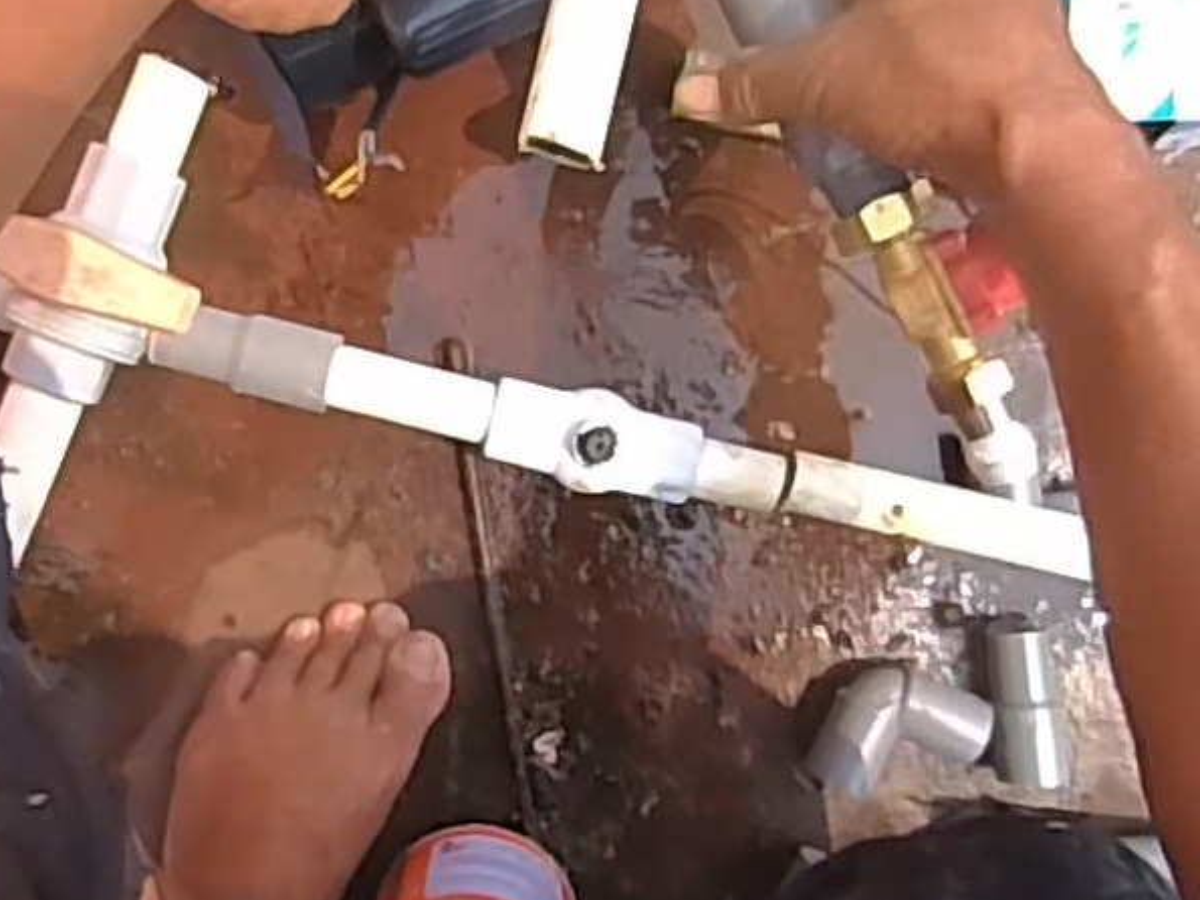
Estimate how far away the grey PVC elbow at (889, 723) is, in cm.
64.0
